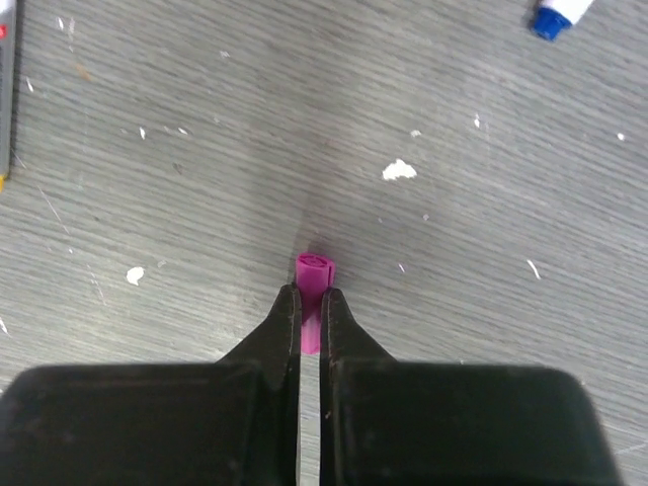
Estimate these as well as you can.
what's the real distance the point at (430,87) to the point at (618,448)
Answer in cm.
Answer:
10.7 centimeters
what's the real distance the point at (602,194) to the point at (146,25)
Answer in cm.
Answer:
15.1 centimeters
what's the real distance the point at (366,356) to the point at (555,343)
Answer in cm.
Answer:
12.2 centimeters
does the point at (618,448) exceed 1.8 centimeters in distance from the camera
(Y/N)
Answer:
Y
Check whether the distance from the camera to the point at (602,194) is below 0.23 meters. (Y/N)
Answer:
Y
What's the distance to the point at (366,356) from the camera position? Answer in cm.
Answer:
8.2 centimeters
